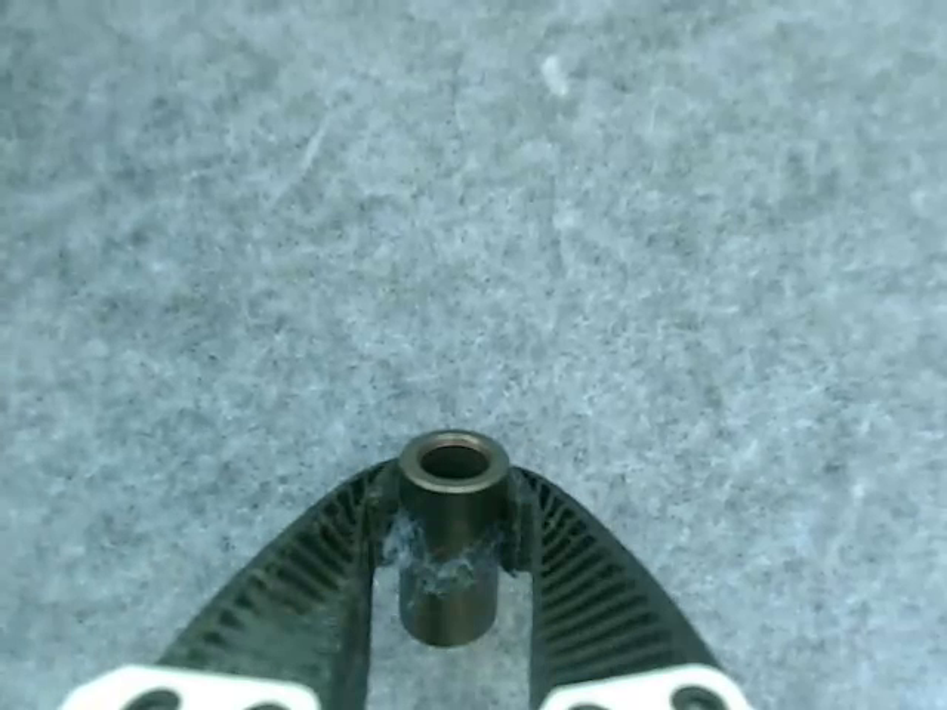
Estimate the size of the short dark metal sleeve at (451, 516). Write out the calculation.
Real size ≈ 3.8 cm
Edge pixels: (445, 646), (455, 431)
Apparent size = √((455 − 445)² + (646 − 431)²) = 215 px
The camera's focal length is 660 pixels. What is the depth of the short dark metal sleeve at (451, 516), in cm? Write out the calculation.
Depth = focal length × real size / apparent size = 660 × 3.8 / 215 = 11.7 cm
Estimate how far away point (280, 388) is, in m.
0.147
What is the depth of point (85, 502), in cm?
15.2
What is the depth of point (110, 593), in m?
0.151
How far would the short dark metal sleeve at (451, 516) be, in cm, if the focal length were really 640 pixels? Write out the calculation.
Depth = focal length × real size / apparent size = 640 × 3.8 / 215 = 11.3 cm
